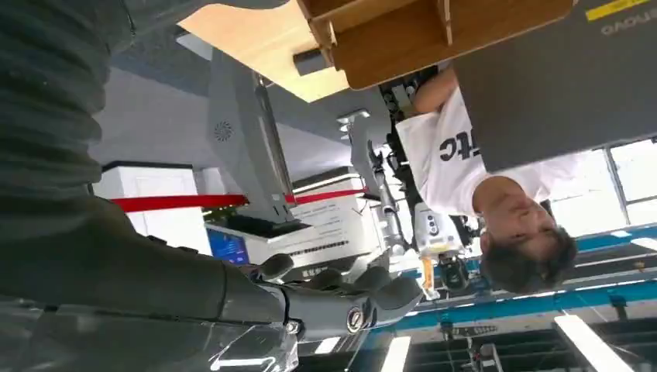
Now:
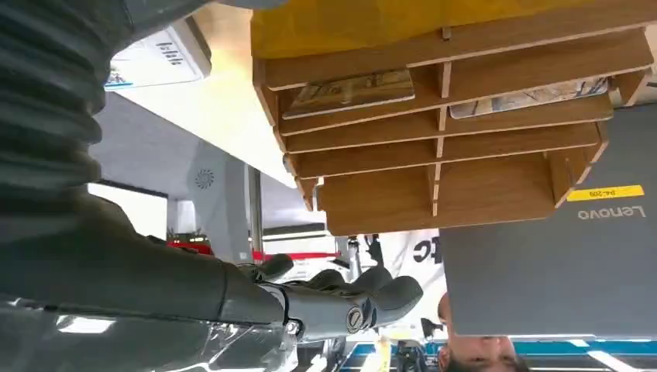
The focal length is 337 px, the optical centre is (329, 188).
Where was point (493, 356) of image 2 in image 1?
[533, 229]
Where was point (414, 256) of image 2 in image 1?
[441, 156]
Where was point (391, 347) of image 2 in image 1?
[433, 261]
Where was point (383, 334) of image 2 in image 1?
[423, 250]
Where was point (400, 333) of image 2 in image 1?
[440, 247]
